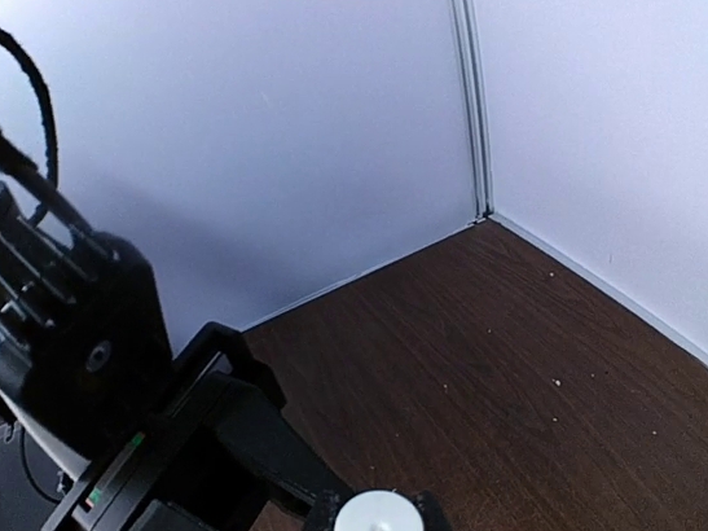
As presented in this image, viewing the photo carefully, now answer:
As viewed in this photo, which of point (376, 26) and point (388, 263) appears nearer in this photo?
point (376, 26)

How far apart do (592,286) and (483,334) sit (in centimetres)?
19.6

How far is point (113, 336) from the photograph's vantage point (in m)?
0.07

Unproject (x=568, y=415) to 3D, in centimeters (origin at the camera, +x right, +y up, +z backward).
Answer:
(24.8, -17.2, -44.6)

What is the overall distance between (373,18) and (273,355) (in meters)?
0.54

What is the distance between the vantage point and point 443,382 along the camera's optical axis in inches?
20.95

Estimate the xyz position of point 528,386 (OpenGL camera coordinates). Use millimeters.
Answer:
(214, -148, -495)

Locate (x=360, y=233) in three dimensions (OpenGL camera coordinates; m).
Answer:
(0.011, 0.056, -0.778)

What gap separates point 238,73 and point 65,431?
596mm

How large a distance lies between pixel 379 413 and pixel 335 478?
1.381 ft

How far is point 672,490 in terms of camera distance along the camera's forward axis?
13.04 inches

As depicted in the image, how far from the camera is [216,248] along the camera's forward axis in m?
0.67

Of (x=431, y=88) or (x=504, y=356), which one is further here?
(x=431, y=88)

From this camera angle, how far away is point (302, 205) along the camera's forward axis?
0.71 meters

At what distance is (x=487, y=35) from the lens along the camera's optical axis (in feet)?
2.11

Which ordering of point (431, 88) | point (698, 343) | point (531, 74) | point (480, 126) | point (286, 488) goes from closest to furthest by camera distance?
point (286, 488) < point (698, 343) < point (531, 74) < point (431, 88) < point (480, 126)

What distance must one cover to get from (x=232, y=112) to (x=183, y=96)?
7.6cm

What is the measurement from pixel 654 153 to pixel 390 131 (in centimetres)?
41.8

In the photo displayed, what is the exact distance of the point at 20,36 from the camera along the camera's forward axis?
1.336 feet

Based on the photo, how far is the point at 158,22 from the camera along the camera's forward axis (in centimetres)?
48.9

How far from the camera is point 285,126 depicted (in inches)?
25.01

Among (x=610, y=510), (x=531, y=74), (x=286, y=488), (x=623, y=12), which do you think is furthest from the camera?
(x=531, y=74)

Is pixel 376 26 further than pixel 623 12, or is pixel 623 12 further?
pixel 376 26
